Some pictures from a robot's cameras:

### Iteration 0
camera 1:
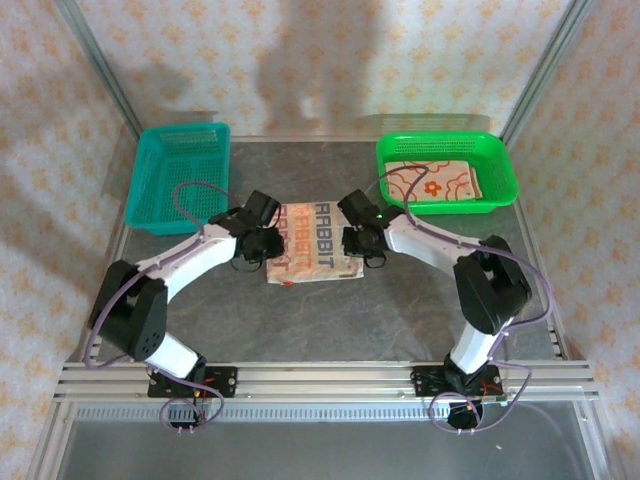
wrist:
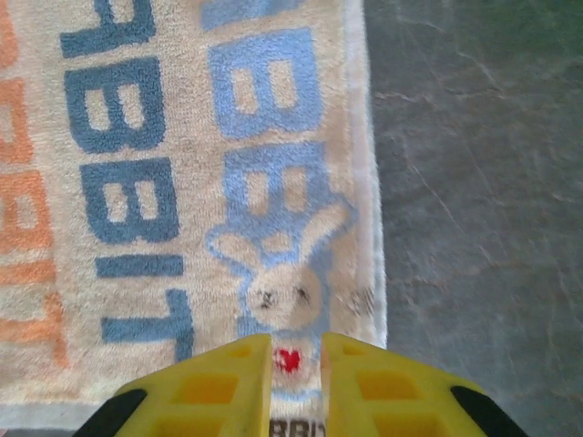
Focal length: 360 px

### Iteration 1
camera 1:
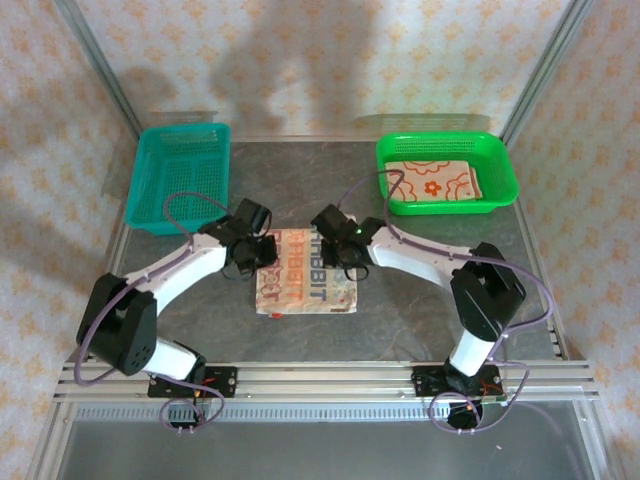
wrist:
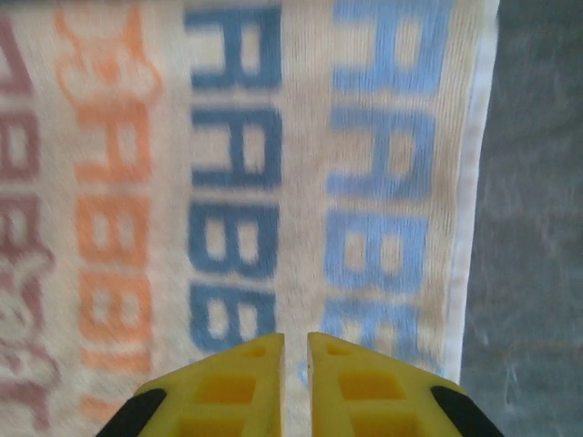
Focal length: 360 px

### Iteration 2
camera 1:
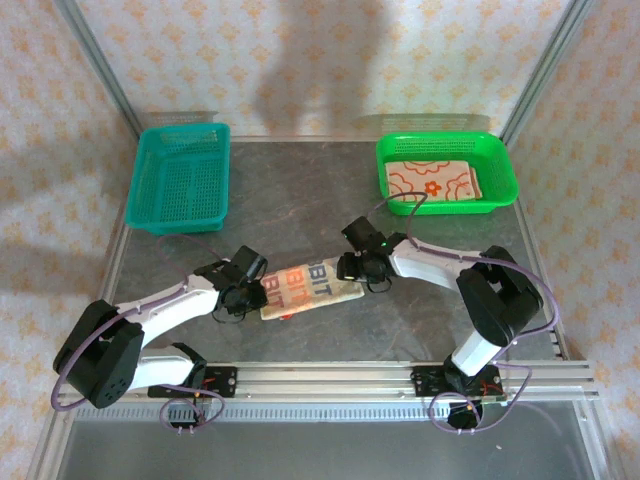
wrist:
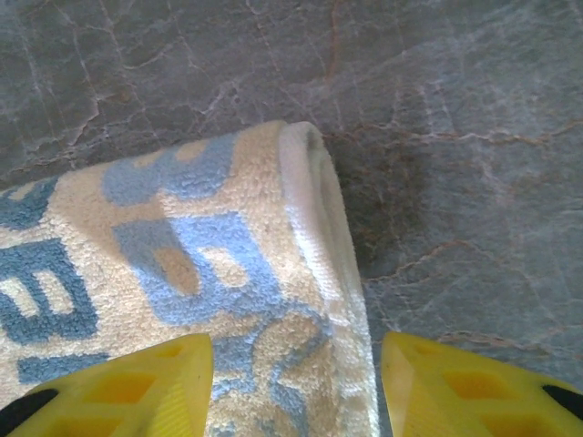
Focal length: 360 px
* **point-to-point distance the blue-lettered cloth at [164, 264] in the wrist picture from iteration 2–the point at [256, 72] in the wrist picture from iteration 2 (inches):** 2.3
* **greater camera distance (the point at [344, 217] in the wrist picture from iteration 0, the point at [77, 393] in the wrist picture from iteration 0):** point at [77, 393] in the wrist picture from iteration 0
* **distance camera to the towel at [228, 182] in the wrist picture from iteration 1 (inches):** 6.2
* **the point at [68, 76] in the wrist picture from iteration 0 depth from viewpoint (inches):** 5.6
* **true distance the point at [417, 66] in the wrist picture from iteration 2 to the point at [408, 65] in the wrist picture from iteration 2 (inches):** 0.1
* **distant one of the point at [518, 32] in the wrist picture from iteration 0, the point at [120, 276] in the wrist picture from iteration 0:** point at [120, 276] in the wrist picture from iteration 0
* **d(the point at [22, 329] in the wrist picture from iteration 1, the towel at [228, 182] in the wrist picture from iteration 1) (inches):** 5.5
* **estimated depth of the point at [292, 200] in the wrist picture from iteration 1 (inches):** 6.1
